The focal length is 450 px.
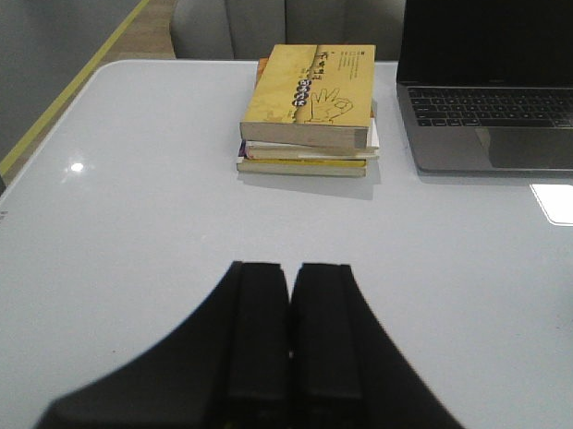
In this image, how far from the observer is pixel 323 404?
0.072m

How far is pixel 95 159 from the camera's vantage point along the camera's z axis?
0.564m

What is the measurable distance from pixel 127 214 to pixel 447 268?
13.12 inches

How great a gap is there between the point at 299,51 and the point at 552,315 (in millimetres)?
450

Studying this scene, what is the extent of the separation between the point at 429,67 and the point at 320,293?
637mm

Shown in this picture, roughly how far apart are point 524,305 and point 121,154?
18.64 inches

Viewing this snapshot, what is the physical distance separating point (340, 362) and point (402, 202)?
0.439m

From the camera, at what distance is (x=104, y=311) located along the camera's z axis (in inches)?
15.90

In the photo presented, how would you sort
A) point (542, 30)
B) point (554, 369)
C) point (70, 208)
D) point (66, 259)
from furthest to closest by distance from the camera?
1. point (542, 30)
2. point (70, 208)
3. point (66, 259)
4. point (554, 369)

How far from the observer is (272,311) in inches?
3.75

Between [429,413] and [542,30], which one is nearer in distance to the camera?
[429,413]

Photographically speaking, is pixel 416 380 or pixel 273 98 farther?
pixel 273 98

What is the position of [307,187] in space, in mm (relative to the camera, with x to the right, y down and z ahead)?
(24, -31, 520)

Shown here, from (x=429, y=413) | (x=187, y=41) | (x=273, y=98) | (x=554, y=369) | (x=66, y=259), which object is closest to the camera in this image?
(x=429, y=413)

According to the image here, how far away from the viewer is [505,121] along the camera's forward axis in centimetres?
59.6

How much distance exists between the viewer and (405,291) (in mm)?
415

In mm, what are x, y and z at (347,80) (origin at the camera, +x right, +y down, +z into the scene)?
(77, -168, 562)

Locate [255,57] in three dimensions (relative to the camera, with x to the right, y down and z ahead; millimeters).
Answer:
(-68, -347, 989)

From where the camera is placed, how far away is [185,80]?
709mm

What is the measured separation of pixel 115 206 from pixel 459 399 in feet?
1.251

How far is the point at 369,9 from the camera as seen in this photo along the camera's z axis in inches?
35.61

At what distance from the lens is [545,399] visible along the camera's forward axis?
0.342m
